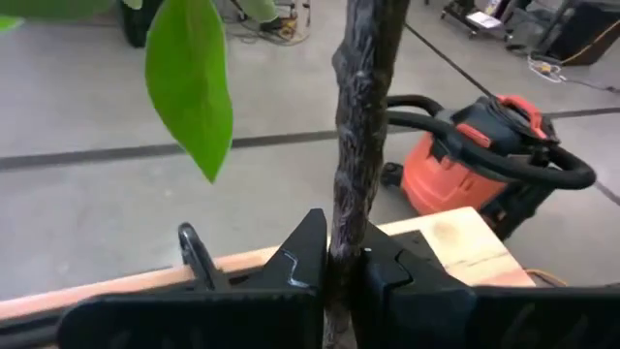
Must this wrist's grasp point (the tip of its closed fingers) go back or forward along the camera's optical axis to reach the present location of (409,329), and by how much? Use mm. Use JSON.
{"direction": "back", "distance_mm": 56}

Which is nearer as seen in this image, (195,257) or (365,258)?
(365,258)

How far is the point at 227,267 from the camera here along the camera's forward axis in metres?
0.268

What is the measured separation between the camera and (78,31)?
87.07 inches

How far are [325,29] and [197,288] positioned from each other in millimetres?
3051

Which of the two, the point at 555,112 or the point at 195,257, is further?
the point at 555,112

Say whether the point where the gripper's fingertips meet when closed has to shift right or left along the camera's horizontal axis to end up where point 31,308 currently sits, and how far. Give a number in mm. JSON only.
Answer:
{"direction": "left", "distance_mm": 212}

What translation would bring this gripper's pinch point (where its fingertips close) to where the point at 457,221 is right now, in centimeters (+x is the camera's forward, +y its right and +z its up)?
(26.4, 16.6, -3.8)

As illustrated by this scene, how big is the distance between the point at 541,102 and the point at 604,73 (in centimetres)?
127.8

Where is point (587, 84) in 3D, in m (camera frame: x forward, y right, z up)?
(2.946, 2.625, 0.839)

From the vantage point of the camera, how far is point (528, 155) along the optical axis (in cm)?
109.6

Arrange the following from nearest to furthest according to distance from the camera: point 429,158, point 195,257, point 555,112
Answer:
1. point 195,257
2. point 429,158
3. point 555,112

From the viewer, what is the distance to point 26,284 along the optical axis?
101.8 cm

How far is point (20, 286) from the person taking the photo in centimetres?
101.3

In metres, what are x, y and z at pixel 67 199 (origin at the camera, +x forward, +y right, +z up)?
(1.262, -0.974, -0.102)

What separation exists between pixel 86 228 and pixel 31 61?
54.08 inches

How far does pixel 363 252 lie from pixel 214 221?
1297mm

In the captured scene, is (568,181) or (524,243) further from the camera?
(524,243)

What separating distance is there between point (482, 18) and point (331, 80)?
231.6cm

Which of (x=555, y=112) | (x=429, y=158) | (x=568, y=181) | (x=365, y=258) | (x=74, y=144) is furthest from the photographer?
(x=555, y=112)

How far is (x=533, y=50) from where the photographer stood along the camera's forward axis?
3.255 m

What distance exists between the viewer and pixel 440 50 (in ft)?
9.859

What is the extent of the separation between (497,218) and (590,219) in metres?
0.823

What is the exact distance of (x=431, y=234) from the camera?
0.353 metres

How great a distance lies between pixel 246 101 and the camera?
1949 millimetres

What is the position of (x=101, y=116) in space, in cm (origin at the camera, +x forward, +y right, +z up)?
(163.9, -108.6, 29.9)

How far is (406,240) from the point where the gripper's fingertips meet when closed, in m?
0.233
